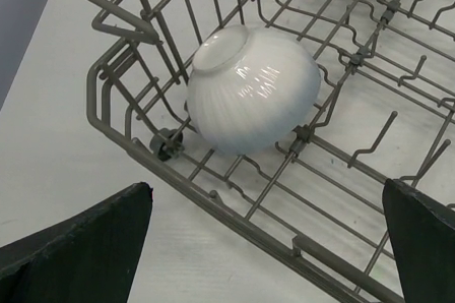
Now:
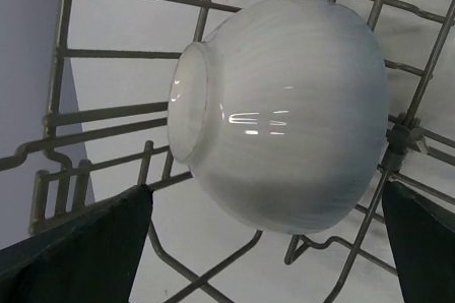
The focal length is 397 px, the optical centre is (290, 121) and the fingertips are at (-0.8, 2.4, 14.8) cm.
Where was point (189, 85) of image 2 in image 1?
[222, 42]
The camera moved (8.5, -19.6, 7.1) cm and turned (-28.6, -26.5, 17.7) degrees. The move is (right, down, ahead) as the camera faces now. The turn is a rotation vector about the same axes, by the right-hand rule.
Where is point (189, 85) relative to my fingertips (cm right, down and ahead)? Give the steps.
Same point in image 1: (222, 42)
Lens distortion: small
Corrected for the turn = (222, 42) rotated by (28.6, 26.5, -17.7) degrees = (352, -212)
Shift in y = -212 − 85 = -297 px
Pixels from centre = -212 − 121 = -333 px
Depth = (focal length × move down − pixels from centre × move ahead) / shift = (397 × (-19.6) − (-333) × 7.1) / (-297) = (-7781.2 − (-2364.3)) / (-297) = -5416.9 / (-297) = 18.2 cm
Right of the camera = (x − centre x) × depth / focal length = (189 − 290) × 18.2 / 397 = -4.6 cm
Down from the camera = (y − centre y) × depth / focal length = (85 − 121) × 18.2 / 397 = -1.7 cm
Offset = (right, down, depth) − fingertips = (-4.6, -1.7, 18.2) − (-0.8, 2.4, 14.8) = (-3.8, -4.1, 3.4) cm
Would the fingertips close on that exact spot? no
